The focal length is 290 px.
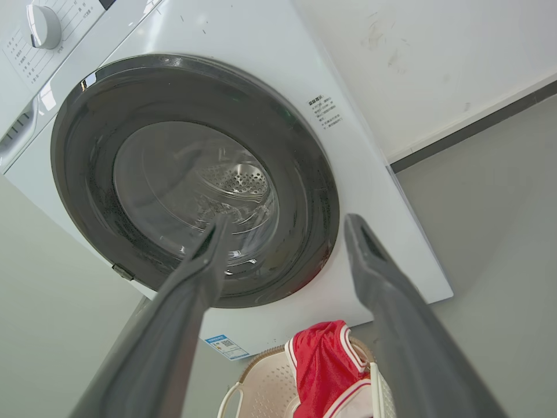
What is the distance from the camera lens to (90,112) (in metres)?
0.403

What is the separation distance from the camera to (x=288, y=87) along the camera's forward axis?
0.387 meters

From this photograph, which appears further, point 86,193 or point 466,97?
point 466,97

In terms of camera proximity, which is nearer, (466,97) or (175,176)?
(175,176)

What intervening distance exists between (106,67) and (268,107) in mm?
214

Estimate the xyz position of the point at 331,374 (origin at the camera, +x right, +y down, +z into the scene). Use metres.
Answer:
(0.097, 0.306, 0.528)

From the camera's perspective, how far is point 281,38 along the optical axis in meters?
0.354

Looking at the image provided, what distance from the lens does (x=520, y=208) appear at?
665mm

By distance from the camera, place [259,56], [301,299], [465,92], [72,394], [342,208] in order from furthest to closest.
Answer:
[72,394], [465,92], [301,299], [342,208], [259,56]

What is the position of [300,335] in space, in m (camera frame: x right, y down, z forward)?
(0.042, 0.247, 0.563)

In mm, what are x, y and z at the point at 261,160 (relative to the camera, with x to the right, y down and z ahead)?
(-27, -74, 436)

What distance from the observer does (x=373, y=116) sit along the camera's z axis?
956 millimetres

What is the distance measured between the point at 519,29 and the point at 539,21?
0.055 m

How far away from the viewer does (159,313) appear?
0.239 ft

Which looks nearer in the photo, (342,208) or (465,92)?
(342,208)

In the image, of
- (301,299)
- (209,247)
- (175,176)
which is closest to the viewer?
(209,247)

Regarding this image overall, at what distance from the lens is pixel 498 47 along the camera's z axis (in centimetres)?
80.6

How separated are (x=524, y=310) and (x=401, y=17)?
31.30 inches

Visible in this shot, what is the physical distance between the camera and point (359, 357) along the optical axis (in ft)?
1.659

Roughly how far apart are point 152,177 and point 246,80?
0.288 meters

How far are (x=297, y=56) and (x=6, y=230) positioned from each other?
4.506 ft

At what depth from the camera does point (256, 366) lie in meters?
0.611

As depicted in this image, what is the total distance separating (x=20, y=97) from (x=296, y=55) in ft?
1.464
